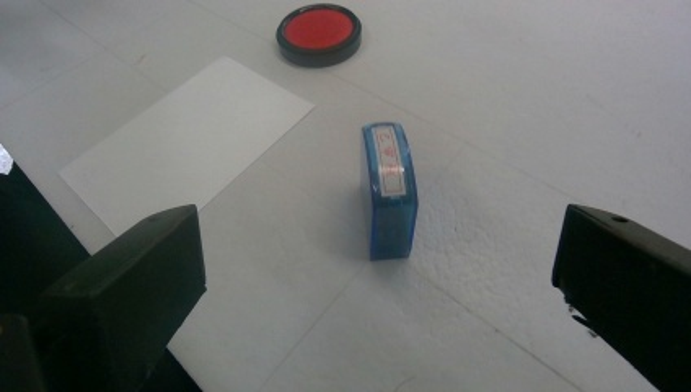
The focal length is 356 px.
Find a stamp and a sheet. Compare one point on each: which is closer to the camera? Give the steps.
Stamp: pixel (390, 189), depth ≈ 14.6 cm
Sheet: pixel (188, 143), depth ≈ 24.6 cm
Depths: 14.6 < 24.6
Answer: stamp
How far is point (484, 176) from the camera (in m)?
0.214
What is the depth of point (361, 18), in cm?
31.0
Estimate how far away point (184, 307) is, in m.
0.081
